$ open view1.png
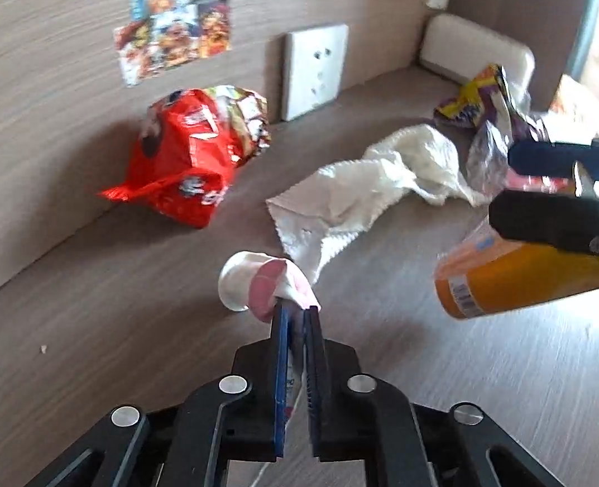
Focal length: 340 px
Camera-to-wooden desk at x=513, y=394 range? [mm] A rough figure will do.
143
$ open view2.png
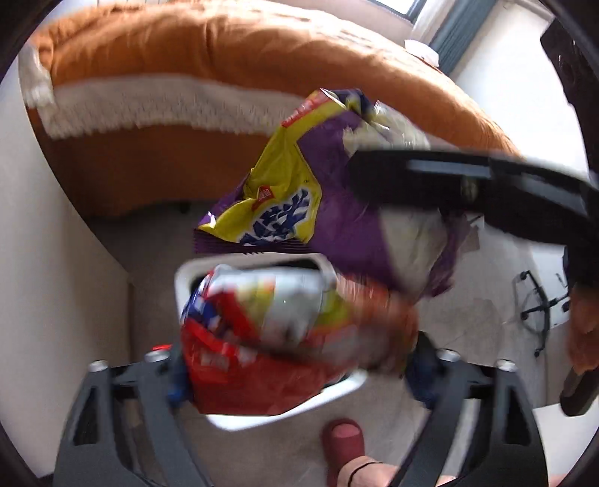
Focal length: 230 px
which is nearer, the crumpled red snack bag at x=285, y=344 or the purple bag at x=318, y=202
crumpled red snack bag
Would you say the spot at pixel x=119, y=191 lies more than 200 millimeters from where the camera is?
yes
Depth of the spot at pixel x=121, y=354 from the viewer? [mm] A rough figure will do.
302
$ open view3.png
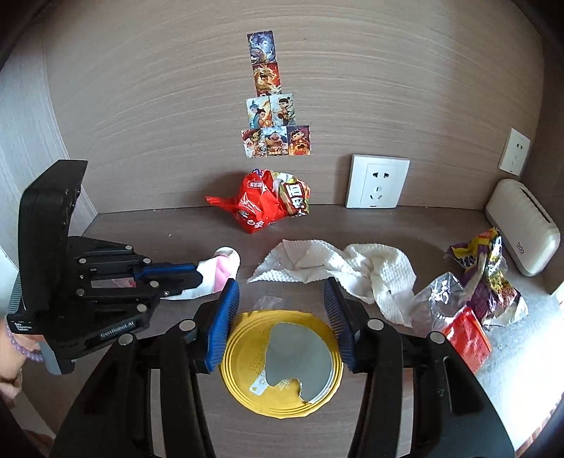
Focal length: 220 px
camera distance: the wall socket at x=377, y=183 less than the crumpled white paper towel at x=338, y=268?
no
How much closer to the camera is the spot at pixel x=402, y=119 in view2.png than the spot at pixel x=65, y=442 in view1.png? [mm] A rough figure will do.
36
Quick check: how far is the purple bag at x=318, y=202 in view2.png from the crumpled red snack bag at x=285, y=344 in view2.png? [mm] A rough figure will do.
54
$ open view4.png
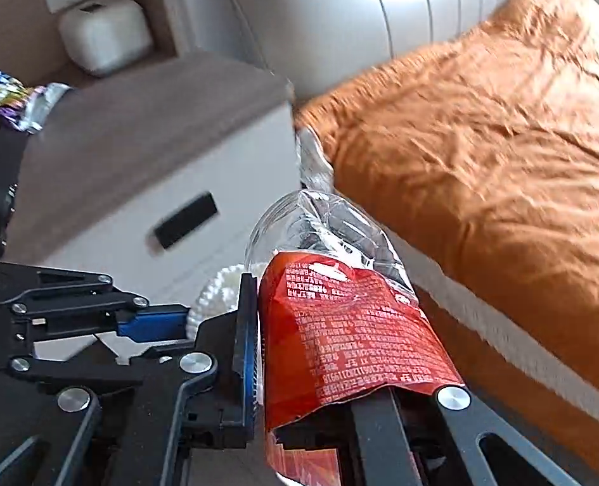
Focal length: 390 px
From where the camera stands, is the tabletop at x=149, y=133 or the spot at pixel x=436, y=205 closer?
tabletop at x=149, y=133
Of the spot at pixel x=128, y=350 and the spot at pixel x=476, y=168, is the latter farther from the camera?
yes
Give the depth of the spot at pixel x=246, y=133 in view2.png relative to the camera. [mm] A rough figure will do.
339
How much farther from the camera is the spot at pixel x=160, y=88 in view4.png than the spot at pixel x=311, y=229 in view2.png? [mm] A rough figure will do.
322
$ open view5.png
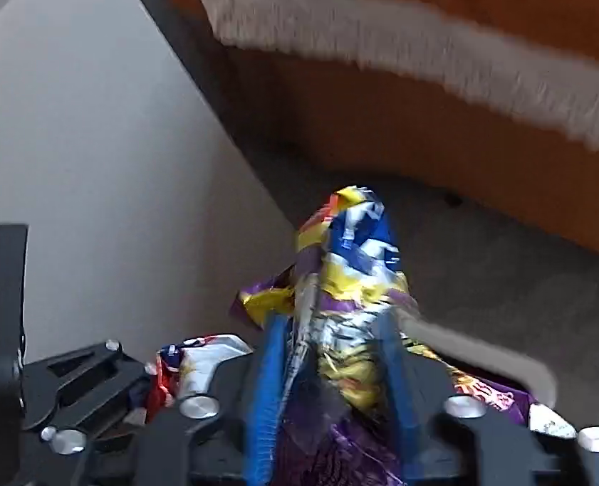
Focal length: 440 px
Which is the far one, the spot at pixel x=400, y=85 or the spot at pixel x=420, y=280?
spot at pixel x=420, y=280
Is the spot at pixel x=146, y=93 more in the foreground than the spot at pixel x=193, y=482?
no
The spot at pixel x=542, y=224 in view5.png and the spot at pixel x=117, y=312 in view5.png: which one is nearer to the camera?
spot at pixel x=117, y=312 in view5.png
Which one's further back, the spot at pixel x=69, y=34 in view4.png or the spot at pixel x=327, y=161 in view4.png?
spot at pixel x=327, y=161 in view4.png
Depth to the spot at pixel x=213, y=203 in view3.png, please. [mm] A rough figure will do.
258
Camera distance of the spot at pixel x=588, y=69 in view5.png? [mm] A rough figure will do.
264
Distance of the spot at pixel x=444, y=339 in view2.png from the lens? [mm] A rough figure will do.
653
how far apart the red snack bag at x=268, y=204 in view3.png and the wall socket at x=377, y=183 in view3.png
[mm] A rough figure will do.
151
